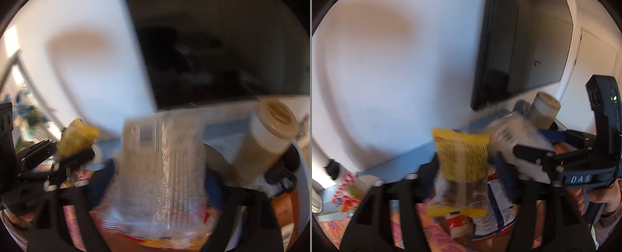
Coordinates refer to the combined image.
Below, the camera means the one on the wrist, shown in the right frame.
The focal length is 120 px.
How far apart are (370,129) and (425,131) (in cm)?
14.5

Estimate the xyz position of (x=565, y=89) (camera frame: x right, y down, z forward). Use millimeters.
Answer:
(1664, -579, 1419)

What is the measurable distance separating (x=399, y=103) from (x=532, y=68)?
324 mm

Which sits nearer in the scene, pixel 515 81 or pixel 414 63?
pixel 414 63

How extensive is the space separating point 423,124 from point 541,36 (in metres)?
0.397

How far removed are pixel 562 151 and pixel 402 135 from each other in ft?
1.711

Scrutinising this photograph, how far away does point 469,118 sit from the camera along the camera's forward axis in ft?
1.300

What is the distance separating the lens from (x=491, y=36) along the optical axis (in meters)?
0.130

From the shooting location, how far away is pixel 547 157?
0.320 ft

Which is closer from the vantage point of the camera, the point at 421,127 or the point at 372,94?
the point at 372,94

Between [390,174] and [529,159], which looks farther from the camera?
[390,174]

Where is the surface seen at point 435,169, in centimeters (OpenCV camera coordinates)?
(-2.5, 3.7, 8.9)

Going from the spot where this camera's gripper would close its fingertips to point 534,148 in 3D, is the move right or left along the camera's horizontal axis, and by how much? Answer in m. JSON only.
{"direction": "right", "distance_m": 0.077}

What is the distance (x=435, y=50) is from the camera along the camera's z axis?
0.191 meters

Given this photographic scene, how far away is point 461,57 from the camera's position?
0.766ft

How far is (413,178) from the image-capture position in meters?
0.071

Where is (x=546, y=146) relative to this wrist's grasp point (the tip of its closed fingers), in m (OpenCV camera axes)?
(0.116, -0.003, 0.013)

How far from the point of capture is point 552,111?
0.680 ft

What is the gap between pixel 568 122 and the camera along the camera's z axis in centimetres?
144.4

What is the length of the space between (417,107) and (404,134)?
7.6cm

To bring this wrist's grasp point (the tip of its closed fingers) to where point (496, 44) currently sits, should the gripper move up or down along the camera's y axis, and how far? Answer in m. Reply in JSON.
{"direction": "up", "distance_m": 0.153}

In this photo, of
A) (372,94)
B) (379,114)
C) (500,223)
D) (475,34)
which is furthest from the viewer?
(475,34)

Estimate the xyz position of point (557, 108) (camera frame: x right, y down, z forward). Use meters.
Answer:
(0.193, -0.034, 0.200)

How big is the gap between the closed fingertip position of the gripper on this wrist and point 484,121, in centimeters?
32.1

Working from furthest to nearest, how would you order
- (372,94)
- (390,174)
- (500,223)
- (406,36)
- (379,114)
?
(390,174) → (379,114) → (372,94) → (406,36) → (500,223)

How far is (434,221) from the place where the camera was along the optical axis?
0.577ft

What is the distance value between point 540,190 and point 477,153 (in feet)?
0.208
